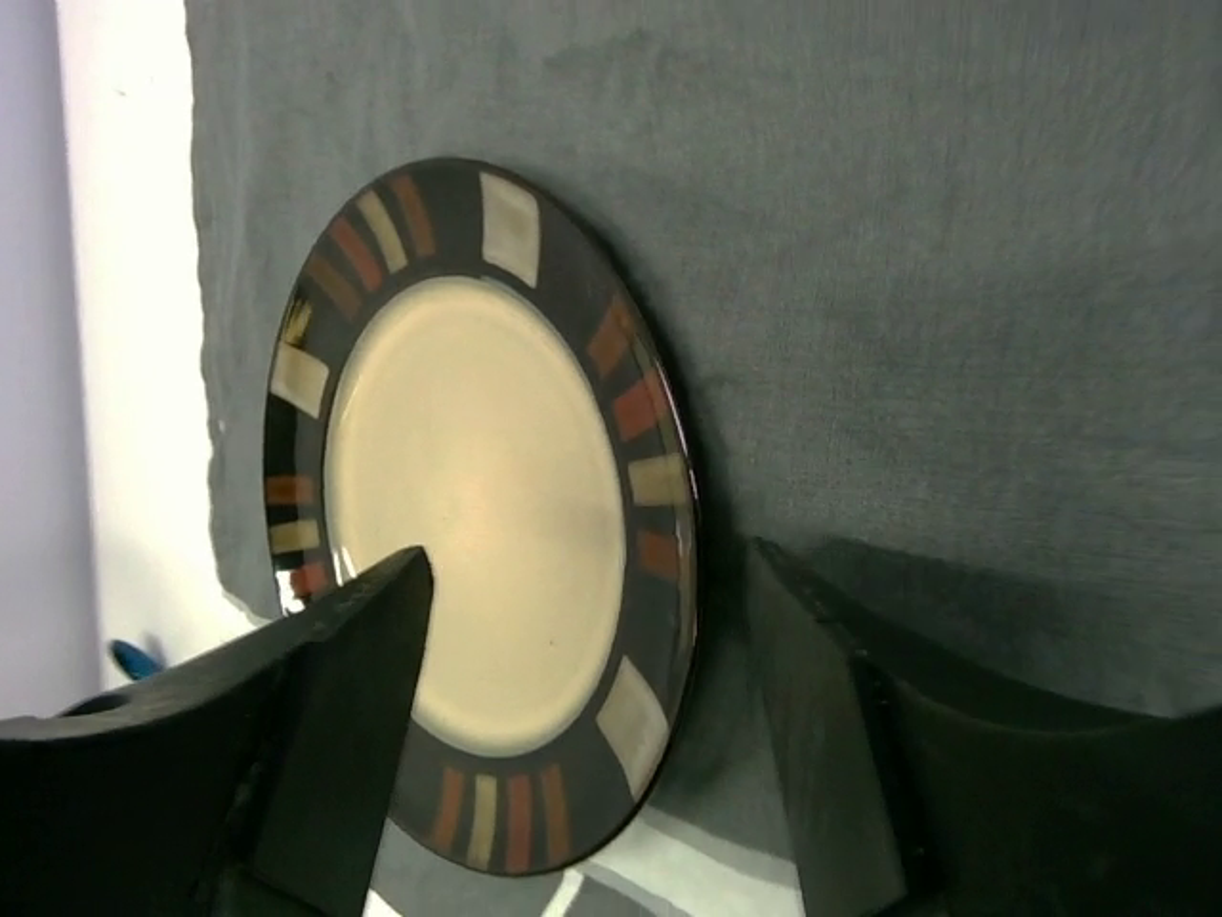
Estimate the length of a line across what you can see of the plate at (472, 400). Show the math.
Real size ≈ 21.5 cm
Edge pixels: (480, 163), (480, 870)
Size in the image = 870 - 163 = 707 px
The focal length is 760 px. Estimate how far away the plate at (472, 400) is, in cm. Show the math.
Depth = focal length · real size / size in the image = 760 · 21.5 / 707 = 23.1 cm
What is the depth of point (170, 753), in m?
0.06
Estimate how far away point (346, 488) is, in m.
0.30
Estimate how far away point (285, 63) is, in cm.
31.3
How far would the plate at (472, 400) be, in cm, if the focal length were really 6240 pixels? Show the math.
Depth = focal length · real size / size in the image = 6240 · 21.5 / 707 = 189.8 cm
